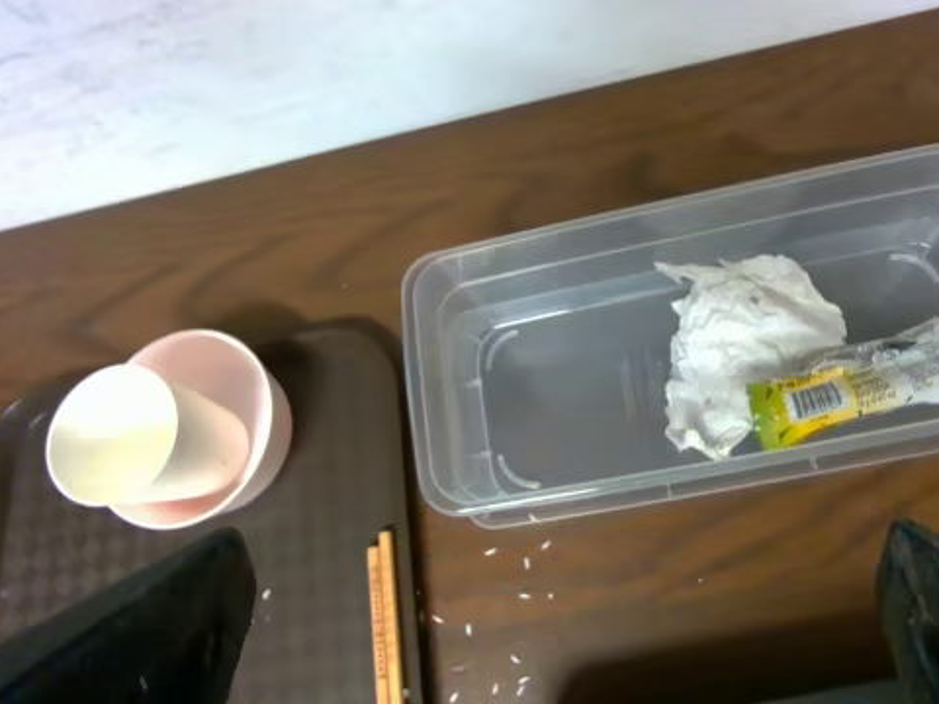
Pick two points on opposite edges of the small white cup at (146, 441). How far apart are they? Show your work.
True size: about 7.3 cm
Edges: (140, 367), (151, 501)
Apparent size = sqrt((151 - 140)^2 + (501 - 367)^2) = 134 px
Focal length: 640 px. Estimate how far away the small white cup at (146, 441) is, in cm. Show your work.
Depth = focal length * true size / apparent size = 640 * 7.3 / 134 = 34.9 cm
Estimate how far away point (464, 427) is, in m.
0.389
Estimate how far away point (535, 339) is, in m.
0.410
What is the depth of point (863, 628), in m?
0.338
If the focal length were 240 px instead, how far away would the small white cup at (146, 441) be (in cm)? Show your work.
Depth = focal length * true size / apparent size = 240 * 7.3 / 134 = 13.1 cm
